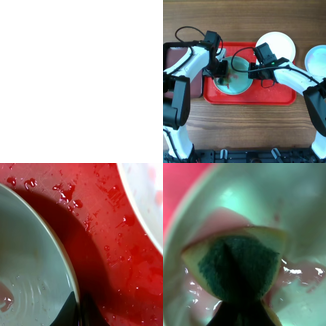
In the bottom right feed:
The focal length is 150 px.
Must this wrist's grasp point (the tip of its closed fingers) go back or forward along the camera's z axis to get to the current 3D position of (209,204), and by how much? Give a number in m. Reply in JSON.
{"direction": "back", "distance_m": 0.021}

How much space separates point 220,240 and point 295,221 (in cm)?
4.7

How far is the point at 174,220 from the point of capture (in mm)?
73

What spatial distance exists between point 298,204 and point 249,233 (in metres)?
0.033

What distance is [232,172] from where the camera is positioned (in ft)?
0.229

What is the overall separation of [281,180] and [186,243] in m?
0.060

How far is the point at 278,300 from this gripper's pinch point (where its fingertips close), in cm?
3.7

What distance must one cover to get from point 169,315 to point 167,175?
83 millimetres

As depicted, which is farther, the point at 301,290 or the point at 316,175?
the point at 301,290

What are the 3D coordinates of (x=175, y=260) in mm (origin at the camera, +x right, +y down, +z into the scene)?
(-39, 9, 82)

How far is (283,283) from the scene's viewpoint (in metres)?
0.110

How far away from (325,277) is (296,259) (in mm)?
34

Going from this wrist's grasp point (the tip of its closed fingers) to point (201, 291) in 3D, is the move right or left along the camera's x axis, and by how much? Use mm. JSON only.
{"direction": "left", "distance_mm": 26}

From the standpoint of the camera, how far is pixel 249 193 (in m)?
0.076

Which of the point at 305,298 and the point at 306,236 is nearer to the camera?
the point at 306,236

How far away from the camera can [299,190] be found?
8.1cm

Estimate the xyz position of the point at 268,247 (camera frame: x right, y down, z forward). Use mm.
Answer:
(15, 2, 90)

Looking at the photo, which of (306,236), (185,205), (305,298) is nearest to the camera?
(185,205)

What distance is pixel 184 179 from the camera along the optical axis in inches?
2.62

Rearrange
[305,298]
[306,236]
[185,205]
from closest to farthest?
[185,205], [306,236], [305,298]

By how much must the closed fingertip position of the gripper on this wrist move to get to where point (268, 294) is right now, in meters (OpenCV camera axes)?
(0.020, 0.004, 0.017)

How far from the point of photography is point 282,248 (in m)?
0.096

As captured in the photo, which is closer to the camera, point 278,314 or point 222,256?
point 222,256

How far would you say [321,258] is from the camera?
0.108 m

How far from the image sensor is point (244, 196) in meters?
0.076

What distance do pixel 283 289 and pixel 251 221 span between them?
2.42 inches

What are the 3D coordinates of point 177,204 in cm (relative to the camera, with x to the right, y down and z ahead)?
(-3.2, -1.9, 7.0)
